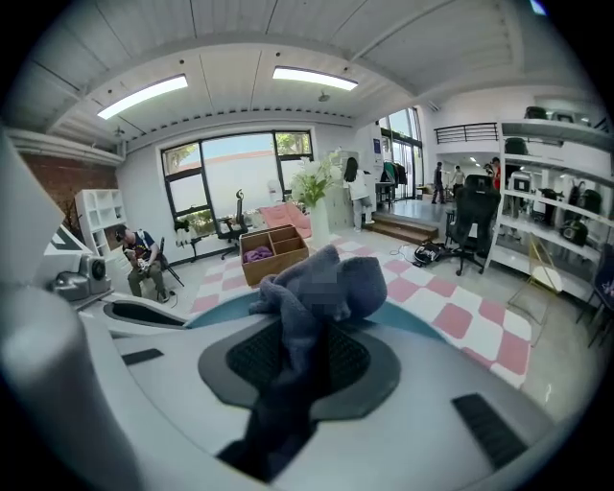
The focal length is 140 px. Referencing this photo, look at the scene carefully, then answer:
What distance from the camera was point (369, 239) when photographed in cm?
267.7

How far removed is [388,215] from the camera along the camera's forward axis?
3.094 metres

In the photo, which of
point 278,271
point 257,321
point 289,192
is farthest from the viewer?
point 289,192

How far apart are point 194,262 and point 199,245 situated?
0.396 metres

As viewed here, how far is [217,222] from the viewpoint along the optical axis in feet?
9.620

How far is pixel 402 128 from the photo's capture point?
12.285 ft

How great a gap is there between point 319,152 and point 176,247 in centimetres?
393.3

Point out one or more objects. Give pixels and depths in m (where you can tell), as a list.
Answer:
- cloth [312,297]: 0.084 m
- plate [426,324]

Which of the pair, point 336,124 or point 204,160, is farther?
point 336,124

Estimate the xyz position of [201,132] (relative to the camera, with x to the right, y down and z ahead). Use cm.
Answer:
(-207.1, -221.3, 214.1)

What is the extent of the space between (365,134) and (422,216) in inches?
104.74

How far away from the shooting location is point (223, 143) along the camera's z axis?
2.554 m

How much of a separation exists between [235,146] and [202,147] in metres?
0.725

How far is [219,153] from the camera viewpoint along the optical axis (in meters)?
2.594

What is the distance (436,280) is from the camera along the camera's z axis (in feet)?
0.926

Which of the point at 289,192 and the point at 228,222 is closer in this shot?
the point at 228,222

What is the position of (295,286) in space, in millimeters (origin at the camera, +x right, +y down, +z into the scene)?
(-6, 29, 95)

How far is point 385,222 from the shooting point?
2.968 metres
